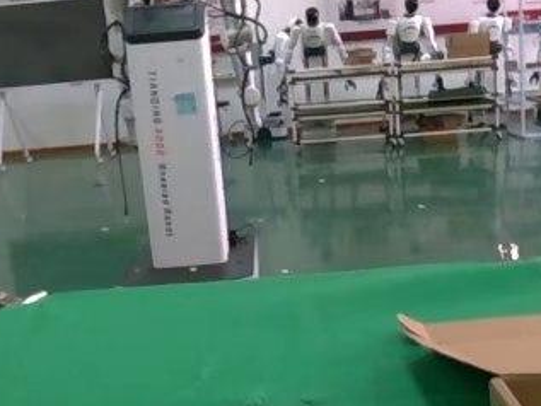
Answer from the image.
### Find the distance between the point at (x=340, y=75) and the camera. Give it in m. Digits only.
5.77

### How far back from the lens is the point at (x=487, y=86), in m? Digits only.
5.92

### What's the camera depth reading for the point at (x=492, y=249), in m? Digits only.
3.19

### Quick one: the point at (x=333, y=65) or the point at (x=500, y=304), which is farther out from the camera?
point at (x=333, y=65)

